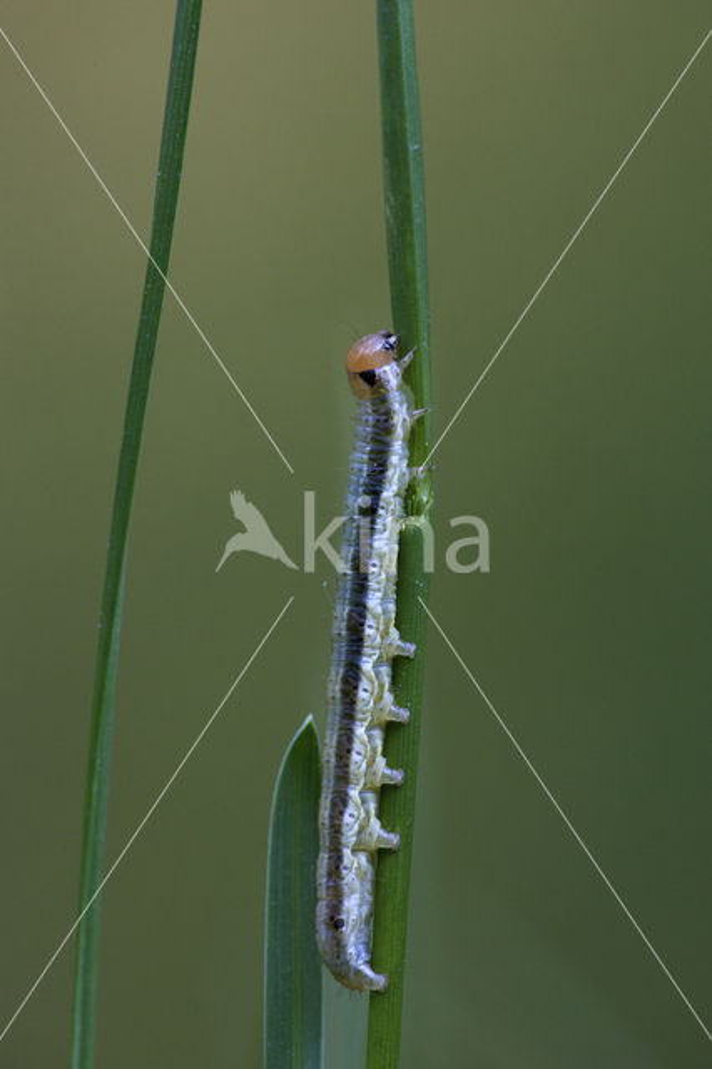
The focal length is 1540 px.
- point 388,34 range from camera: 5.0 cm.
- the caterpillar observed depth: 6.3 cm.
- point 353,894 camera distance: 6.4 cm.
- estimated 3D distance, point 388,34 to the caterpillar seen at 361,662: 2.5 cm.
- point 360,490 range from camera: 6.4 cm.
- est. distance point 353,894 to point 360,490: 1.7 cm.
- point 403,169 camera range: 5.1 cm.
